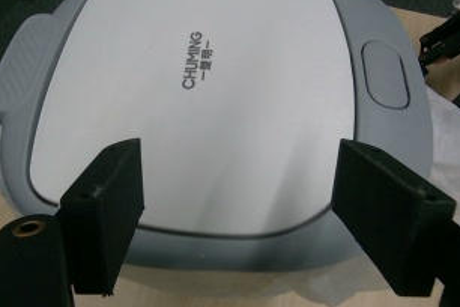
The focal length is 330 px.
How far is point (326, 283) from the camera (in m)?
0.16
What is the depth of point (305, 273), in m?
0.14
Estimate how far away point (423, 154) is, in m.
0.14
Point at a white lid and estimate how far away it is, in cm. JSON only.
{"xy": [239, 134], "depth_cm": 14.6}
